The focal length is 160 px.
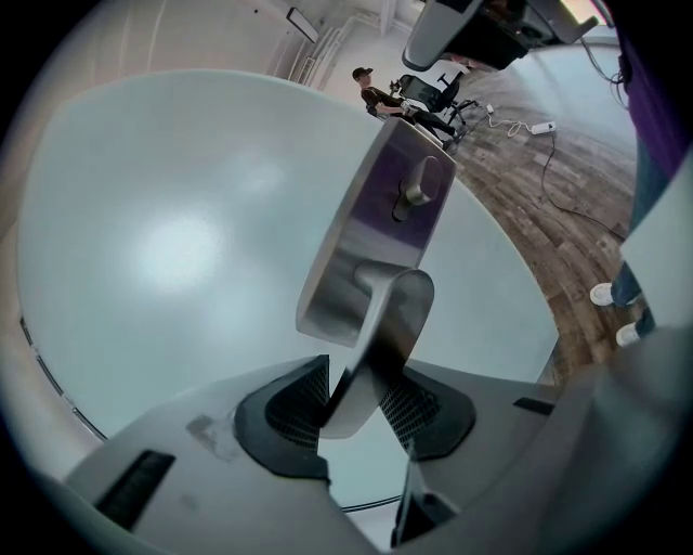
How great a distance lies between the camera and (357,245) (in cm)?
10.5

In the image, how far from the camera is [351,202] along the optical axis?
0.102m

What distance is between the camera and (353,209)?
10.2 cm

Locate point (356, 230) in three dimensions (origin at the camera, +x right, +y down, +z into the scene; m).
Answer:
(0.005, -0.029, 0.104)

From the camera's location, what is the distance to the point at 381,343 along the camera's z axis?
67 millimetres

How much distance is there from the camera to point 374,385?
70 millimetres

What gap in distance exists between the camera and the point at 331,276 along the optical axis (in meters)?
0.104

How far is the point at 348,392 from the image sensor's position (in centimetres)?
6.7

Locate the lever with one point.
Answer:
(379, 326)

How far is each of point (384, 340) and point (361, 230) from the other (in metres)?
0.069

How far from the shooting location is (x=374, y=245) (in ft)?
0.351

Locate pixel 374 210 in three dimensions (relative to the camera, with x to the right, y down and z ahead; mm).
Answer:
(17, -43, 104)
